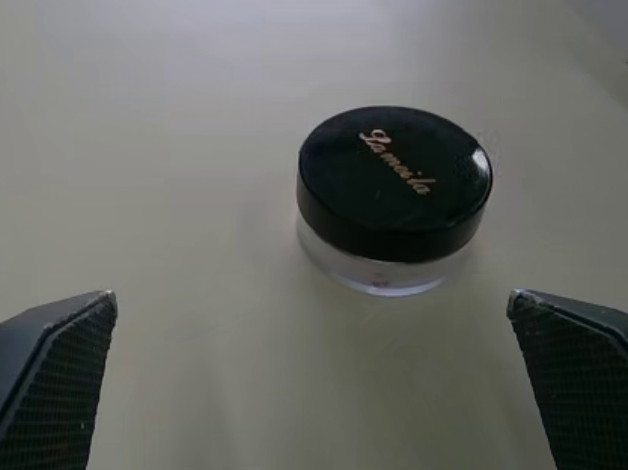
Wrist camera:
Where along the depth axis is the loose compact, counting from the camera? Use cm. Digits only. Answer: 15
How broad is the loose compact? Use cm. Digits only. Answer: 5
